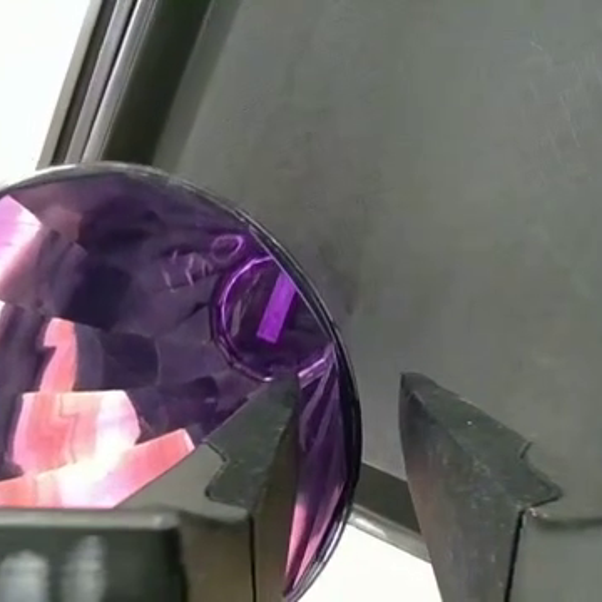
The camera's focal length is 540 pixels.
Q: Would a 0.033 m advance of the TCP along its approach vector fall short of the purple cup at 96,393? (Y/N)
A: N.
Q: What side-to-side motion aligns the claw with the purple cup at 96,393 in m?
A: 0.061 m to the left.
